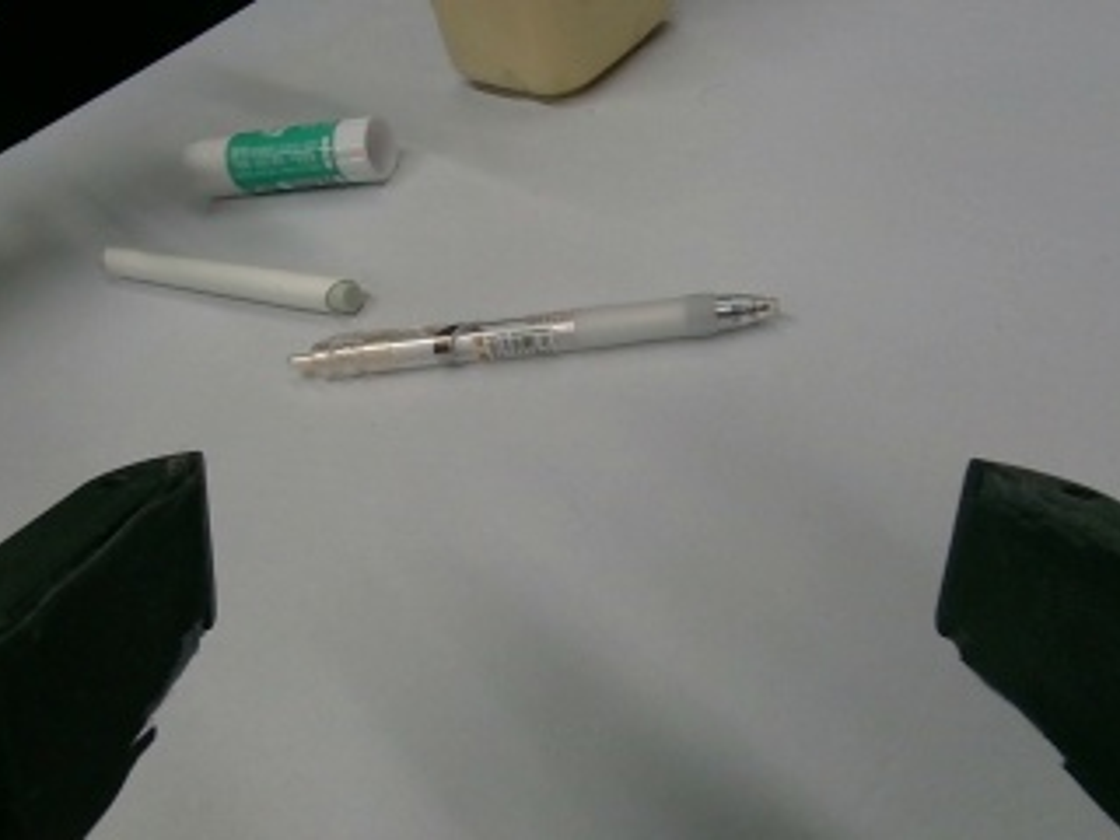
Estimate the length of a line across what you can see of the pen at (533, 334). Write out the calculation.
Real size: about 14.6 cm
Endpoints: (292, 362), (779, 307)
Apparent size = sqrt((779 - 292)^2 + (362 - 307)^2) = 490 px
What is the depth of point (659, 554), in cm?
17.0
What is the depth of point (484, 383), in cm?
22.1
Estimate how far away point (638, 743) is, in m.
0.146
